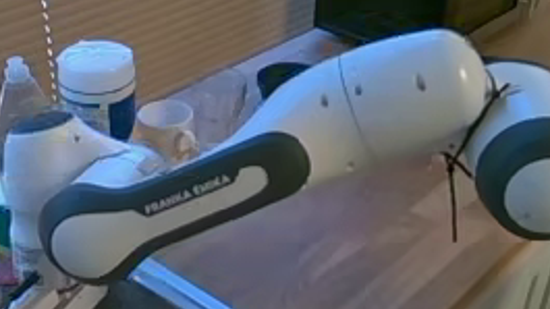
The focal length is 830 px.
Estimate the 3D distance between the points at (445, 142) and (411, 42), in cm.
9.9
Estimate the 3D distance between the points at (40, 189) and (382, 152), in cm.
33.8
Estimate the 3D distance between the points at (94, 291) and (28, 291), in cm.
13.5
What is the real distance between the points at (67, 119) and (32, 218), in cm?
10.9
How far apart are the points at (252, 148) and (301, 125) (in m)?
0.05
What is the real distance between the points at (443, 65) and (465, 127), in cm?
7.3
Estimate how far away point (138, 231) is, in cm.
74.8
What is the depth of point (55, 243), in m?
0.77
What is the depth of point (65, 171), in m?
0.85
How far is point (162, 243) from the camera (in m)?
0.75
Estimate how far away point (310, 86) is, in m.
0.75
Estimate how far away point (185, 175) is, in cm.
73.4
